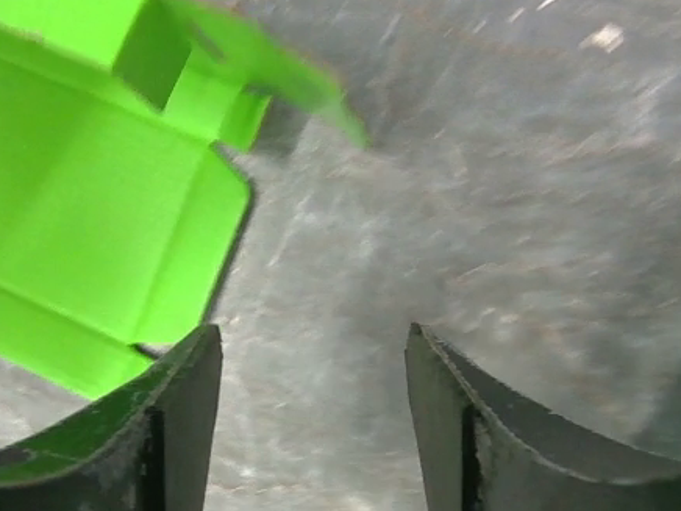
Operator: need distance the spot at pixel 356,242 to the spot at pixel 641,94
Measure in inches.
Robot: About 4.3 in, straight-line.
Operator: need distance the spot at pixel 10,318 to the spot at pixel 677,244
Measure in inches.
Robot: About 9.5 in, straight-line.
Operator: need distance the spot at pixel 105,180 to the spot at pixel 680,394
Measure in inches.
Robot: About 8.6 in, straight-line.
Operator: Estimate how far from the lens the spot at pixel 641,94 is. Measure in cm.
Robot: 21.0 cm from the camera.
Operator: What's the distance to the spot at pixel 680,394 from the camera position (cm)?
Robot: It's about 21.0 cm away.
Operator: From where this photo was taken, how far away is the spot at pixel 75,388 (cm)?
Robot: The spot at pixel 75,388 sits about 22.3 cm away.
